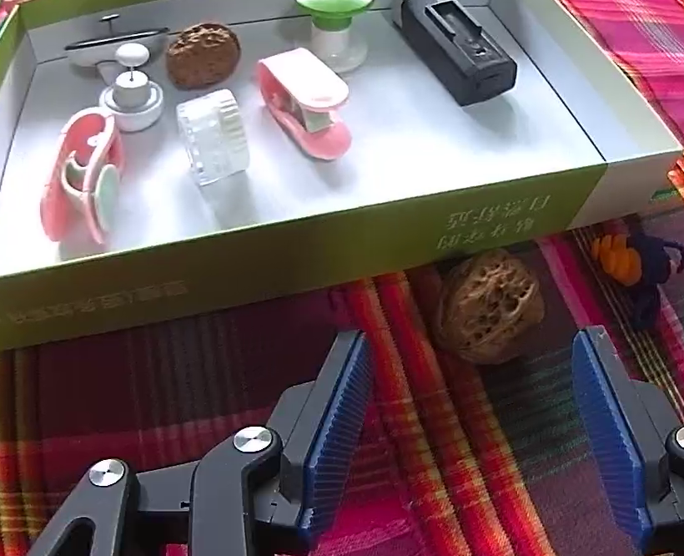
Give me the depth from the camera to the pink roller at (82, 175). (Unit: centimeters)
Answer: Somewhere near 15 cm.
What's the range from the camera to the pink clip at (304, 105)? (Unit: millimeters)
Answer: Maybe 155 mm.
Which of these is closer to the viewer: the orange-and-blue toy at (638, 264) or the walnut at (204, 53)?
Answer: It looks like the orange-and-blue toy is nearer.
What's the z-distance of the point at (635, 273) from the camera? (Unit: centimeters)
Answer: That's 14 cm.
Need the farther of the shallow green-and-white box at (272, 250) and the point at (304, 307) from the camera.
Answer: Looks like the point at (304, 307).
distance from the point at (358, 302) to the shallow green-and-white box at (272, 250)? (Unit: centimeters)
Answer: About 4 cm.
